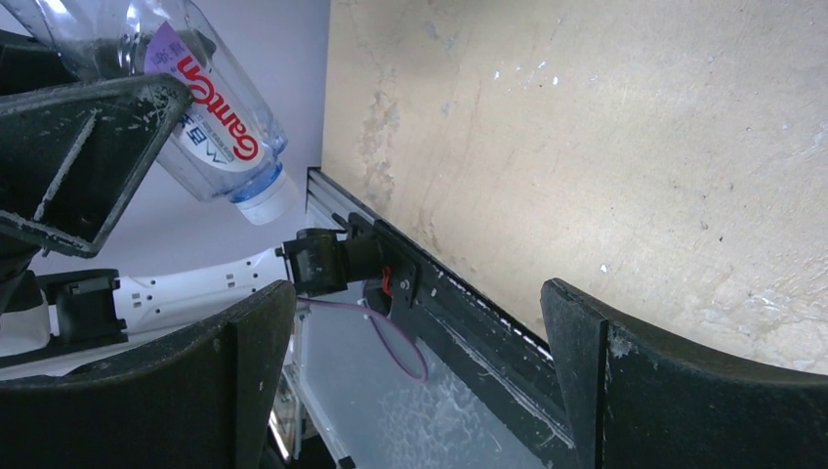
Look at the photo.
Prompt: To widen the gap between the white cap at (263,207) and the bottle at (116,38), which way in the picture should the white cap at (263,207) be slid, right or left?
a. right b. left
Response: a

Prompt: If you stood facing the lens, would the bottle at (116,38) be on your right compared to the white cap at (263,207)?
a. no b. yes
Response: b

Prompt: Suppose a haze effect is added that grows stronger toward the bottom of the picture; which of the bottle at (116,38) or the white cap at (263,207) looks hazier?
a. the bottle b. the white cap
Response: b

